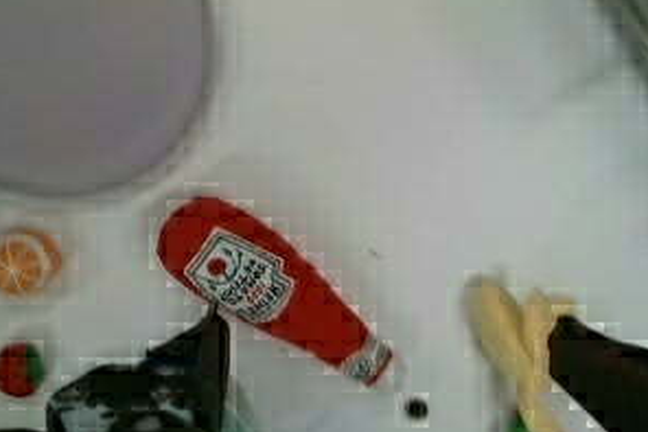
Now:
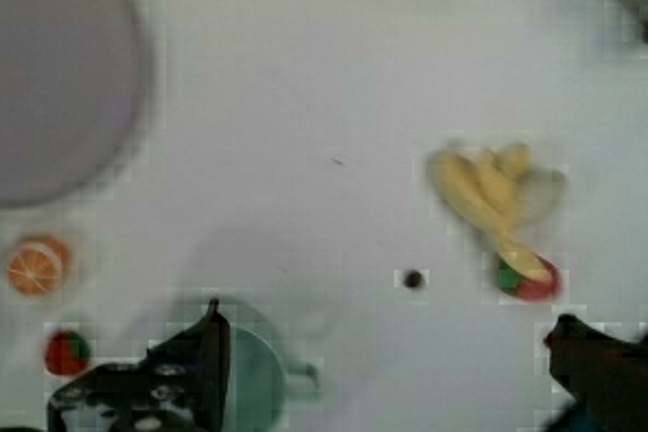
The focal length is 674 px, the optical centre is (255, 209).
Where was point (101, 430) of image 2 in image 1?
on the gripper
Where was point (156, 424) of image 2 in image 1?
on the gripper
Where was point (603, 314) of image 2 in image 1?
hidden
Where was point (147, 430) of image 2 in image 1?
on the gripper
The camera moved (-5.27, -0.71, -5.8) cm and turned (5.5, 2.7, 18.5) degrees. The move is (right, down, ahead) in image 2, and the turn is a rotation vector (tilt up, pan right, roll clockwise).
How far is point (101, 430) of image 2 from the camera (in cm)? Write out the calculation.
Match in image 1: it moves with the camera, so can't triangulate
Estimated depth ≈ 10.5 cm
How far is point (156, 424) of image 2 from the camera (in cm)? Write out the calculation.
Match in image 1: it moves with the camera, so can't triangulate
Estimated depth ≈ 10.0 cm
